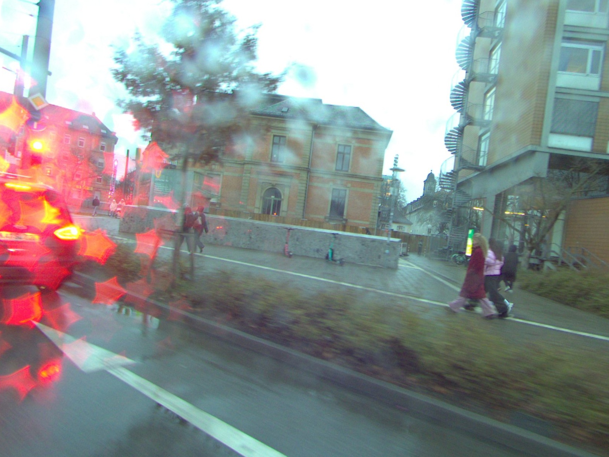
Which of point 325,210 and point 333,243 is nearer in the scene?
point 333,243

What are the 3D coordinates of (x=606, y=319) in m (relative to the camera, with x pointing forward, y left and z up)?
(9.70, -8.21, -2.37)

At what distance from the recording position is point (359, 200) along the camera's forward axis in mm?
35278

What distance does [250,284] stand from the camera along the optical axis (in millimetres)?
6194

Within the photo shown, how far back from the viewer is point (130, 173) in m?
13.9

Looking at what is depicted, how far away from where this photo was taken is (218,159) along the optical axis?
323 inches

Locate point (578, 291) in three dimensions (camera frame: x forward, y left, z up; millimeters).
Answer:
(11444, -8750, -1920)

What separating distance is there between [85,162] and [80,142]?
631mm

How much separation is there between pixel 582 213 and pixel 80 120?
86.8ft

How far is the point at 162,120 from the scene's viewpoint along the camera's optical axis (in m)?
6.40

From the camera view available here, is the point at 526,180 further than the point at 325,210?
No

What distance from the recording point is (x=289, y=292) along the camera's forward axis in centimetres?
629

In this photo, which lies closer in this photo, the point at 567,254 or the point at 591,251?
the point at 591,251

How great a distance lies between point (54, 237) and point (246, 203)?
3047cm

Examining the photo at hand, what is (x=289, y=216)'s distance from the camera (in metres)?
35.3

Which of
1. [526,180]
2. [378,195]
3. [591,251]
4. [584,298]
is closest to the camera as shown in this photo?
[584,298]

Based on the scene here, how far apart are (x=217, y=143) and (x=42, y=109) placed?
820 centimetres

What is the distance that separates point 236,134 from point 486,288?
5.83m

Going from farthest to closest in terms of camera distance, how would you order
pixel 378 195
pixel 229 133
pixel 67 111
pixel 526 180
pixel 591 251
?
1. pixel 378 195
2. pixel 526 180
3. pixel 591 251
4. pixel 67 111
5. pixel 229 133

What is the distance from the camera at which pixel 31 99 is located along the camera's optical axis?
12.2m

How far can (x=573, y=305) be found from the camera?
11.5m

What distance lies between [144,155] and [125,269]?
15.3 m

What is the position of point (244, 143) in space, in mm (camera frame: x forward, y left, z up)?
(7712, 1195, 1650)
